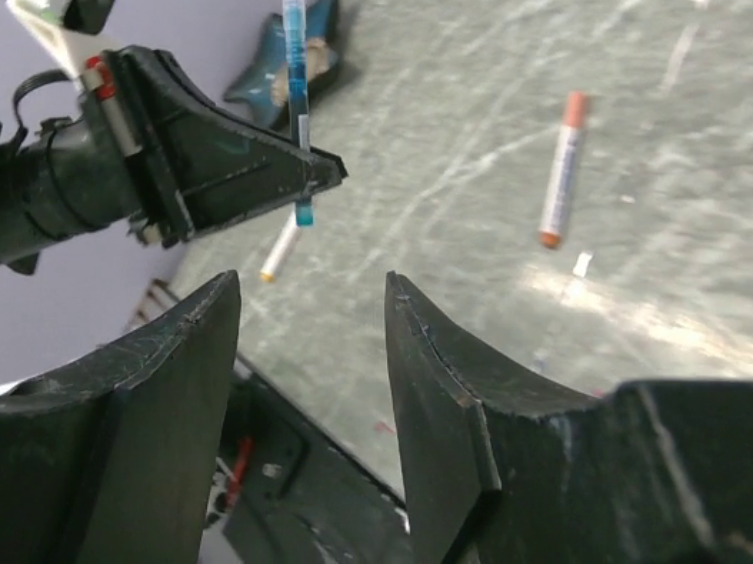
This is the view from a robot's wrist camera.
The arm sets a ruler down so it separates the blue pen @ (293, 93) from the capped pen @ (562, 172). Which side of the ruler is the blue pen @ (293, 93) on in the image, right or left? left
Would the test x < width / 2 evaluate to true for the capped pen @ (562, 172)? no
